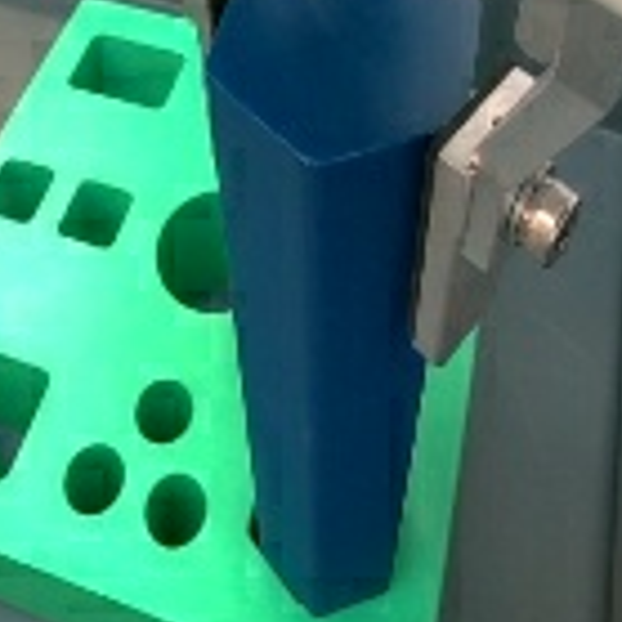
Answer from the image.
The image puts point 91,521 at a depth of 0.238 metres.
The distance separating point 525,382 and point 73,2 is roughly 0.341 metres.
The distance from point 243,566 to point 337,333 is 0.114 metres.
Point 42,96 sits 0.342 metres from the camera.
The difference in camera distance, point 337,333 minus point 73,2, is -0.326 metres.
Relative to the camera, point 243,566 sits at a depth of 0.231 metres.
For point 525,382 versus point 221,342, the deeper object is point 525,382.
